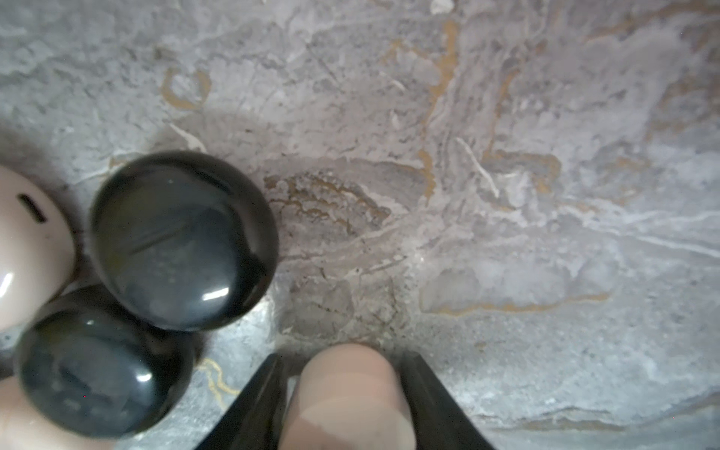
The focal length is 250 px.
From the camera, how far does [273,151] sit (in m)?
0.078

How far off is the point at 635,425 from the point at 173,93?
21.2cm

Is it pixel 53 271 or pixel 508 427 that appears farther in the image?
pixel 508 427

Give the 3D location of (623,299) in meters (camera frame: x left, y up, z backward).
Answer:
(-0.102, -0.026, -0.092)

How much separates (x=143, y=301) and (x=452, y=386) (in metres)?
0.112

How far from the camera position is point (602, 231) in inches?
3.37

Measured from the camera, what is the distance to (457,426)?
2.38 inches

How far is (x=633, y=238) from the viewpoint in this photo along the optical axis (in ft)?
0.283

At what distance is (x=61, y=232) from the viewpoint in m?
0.081

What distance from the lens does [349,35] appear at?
71 mm

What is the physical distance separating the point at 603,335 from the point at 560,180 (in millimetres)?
62

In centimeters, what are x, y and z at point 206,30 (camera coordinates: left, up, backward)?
(3.9, 5.0, -7.0)

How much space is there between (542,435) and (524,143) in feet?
0.382

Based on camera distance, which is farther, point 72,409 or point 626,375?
point 626,375

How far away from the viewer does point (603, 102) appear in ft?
0.247

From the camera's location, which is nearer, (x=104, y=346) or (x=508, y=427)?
(x=104, y=346)

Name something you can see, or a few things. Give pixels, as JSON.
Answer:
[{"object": "pink case", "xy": [347, 392]}]

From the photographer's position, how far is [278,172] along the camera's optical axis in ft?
0.262
